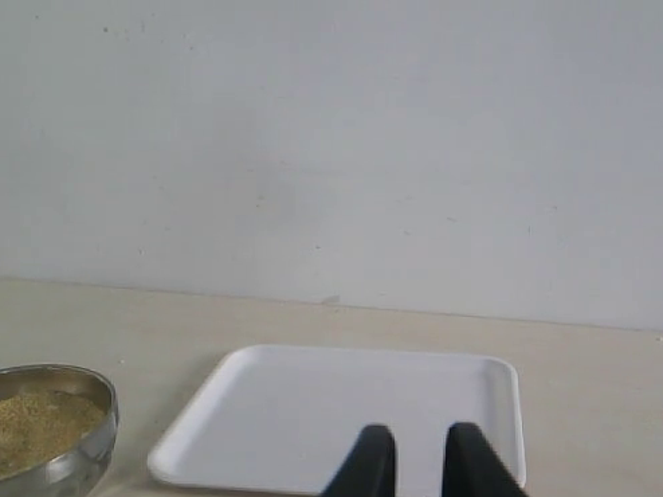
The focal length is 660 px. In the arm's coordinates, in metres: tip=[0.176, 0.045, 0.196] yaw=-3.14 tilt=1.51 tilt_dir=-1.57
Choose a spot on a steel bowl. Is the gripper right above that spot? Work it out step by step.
Steel bowl: pixel (42, 493)
Spot straight below the gripper: below the picture
Gap right in the picture ~ -0.214 m
Gap up in the picture ~ 0.200 m
Picture right, in the arm's axes = (cos(yaw), sin(yaw)) = (cos(-3.14), sin(-3.14)) = (-1.000, -0.002)
Picture up, in the arm's axes = (-sin(yaw), cos(yaw)) = (0.002, -1.000)
Move = gap right * picture right + gap up * picture up = -0.214 * (-1.000, -0.002) + 0.200 * (0.002, -1.000) = (0.214, -0.200) m
Target = tip + move = (0.176, 0.045) + (0.214, -0.200) = (0.390, -0.155) m
Length of the move = sqrt(0.214**2 + (-0.200)**2) = 0.293 m
Lined up (within 0.02 m)? 0.293 >= 0.02, so no
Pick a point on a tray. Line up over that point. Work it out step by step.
Tray: pixel (274, 422)
Spot straight below the gripper: below the picture
Gap right in the picture ~ -0.117 m
Gap up in the picture ~ 0.336 m
Picture right, in the arm's axes = (cos(yaw), sin(yaw)) = (cos(-3.14), sin(-3.14)) = (-1.000, -0.002)
Picture up, in the arm's axes = (-sin(yaw), cos(yaw)) = (0.002, -1.000)
Move = gap right * picture right + gap up * picture up = -0.117 * (-1.000, -0.002) + 0.336 * (0.002, -1.000) = (0.118, -0.336) m
Target = tip + move = (0.176, 0.045) + (0.118, -0.336) = (0.294, -0.291) m
Length of the move = sqrt(0.118**2 + (-0.336)**2) = 0.356 m
Lined up before the move (within 0.02 m)? 0.356 >= 0.02, so no
